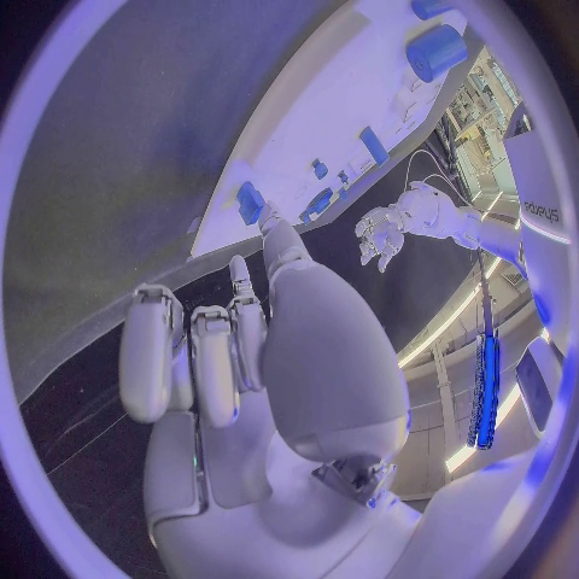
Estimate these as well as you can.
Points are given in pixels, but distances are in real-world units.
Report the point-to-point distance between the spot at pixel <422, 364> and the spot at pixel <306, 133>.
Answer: Around 326.9 cm
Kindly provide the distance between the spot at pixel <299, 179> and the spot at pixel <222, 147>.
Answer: Around 11.3 cm
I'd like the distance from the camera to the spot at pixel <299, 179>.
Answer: Around 17.5 cm
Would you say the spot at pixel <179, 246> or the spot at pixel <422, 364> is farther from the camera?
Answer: The spot at pixel <422, 364>
